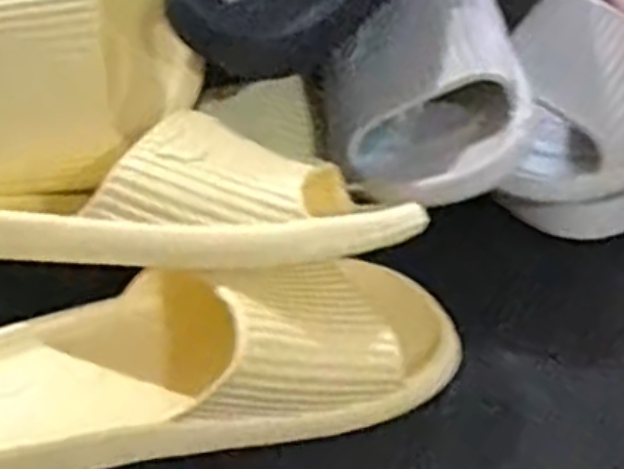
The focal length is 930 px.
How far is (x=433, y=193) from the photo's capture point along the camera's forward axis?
459 millimetres

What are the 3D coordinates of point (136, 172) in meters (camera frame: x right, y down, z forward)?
(-0.079, -0.028, 0.417)

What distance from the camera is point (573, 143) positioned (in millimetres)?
551

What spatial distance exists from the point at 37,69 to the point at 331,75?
15.5 cm

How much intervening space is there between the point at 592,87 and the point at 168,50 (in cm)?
23.8

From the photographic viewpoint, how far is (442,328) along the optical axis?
1.497 feet

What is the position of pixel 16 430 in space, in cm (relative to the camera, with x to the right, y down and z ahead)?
(-12.7, 8.4, 39.3)

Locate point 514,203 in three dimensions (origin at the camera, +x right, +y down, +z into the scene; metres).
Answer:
(0.110, -0.017, 0.511)

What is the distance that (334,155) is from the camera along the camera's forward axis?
20.18 inches

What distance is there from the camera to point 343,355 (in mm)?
408

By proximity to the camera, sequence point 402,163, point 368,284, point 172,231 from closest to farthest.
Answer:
point 172,231 < point 368,284 < point 402,163

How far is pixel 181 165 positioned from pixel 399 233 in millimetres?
103

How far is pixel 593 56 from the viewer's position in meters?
0.540

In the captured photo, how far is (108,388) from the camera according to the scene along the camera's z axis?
1.370ft

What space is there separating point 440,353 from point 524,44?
0.678 feet

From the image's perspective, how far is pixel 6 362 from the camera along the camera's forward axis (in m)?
0.426

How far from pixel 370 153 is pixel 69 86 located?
0.536ft

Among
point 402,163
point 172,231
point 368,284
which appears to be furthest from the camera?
point 402,163

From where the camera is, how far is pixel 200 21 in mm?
463

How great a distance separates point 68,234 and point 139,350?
7.1cm

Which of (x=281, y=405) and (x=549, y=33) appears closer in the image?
(x=281, y=405)

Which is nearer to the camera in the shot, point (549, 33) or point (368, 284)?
point (368, 284)

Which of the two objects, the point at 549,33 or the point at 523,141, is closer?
the point at 523,141
